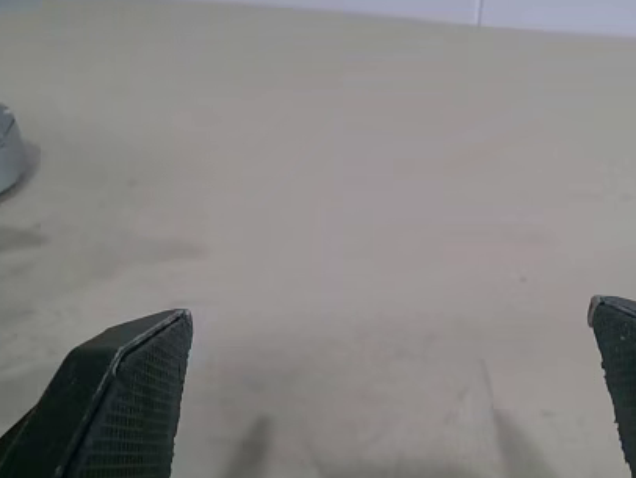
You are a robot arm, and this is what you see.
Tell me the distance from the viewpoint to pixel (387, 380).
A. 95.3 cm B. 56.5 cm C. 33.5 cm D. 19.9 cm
D
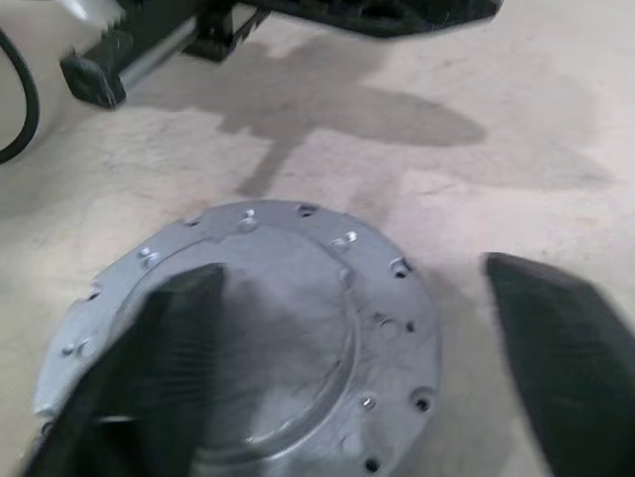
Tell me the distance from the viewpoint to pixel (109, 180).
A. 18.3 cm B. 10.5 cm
A
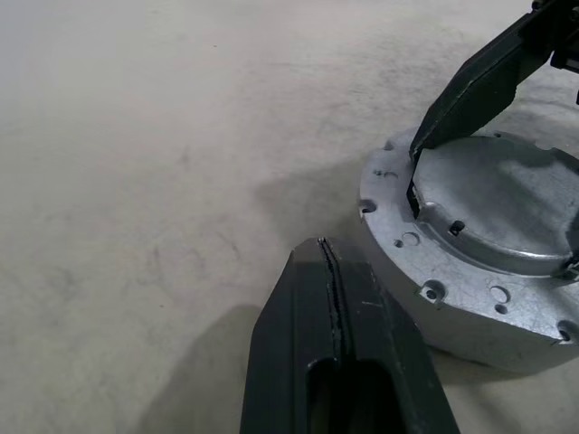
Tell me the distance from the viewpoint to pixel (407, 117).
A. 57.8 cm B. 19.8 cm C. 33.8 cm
B
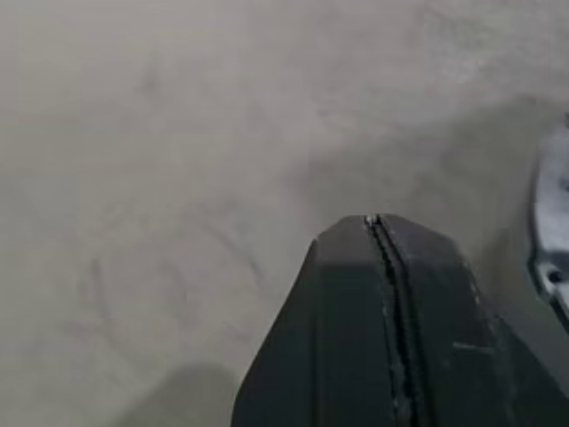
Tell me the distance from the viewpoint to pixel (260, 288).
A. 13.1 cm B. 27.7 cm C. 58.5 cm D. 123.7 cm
A
